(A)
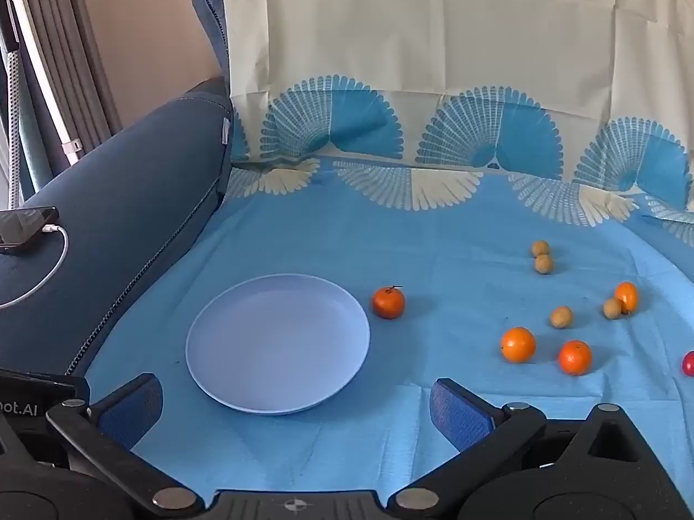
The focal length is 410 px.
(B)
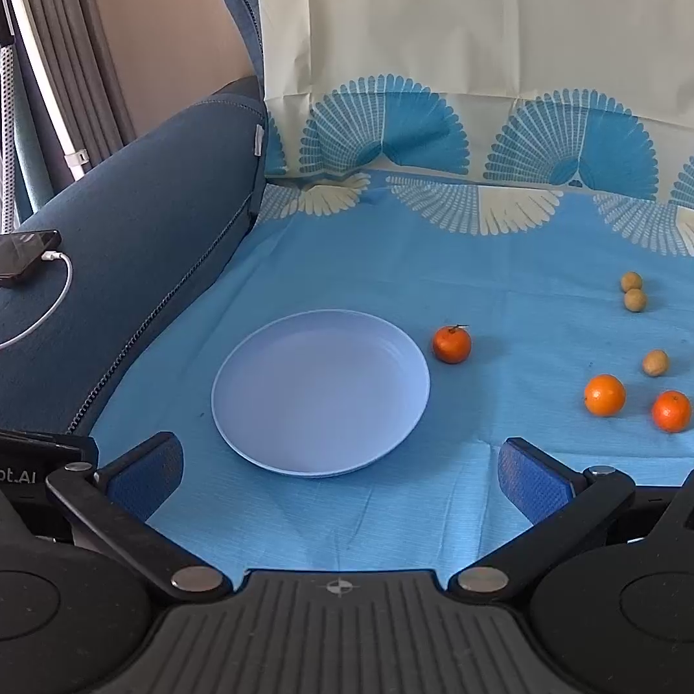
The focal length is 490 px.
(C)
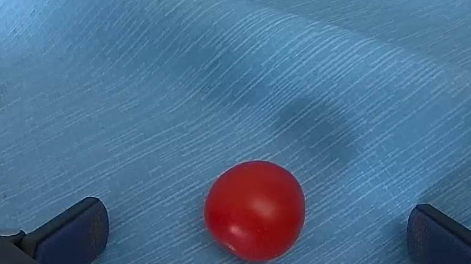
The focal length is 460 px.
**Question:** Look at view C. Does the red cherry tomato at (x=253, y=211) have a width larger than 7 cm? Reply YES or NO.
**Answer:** NO

